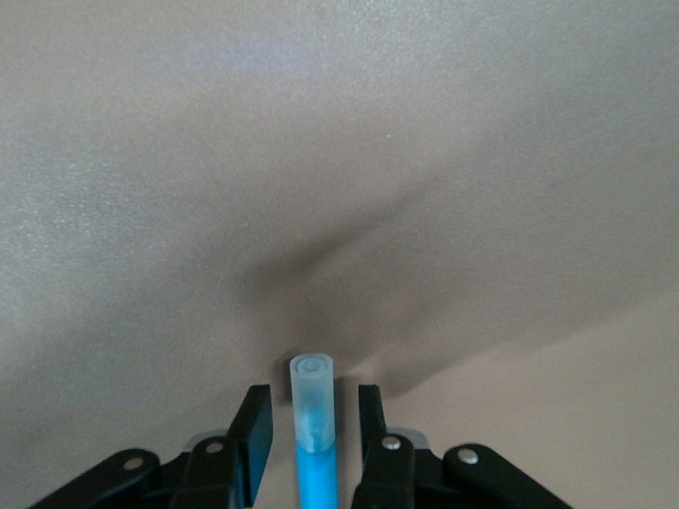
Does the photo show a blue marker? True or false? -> true
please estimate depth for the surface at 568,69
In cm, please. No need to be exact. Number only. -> 13
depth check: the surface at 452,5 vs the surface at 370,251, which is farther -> surface at 370,251
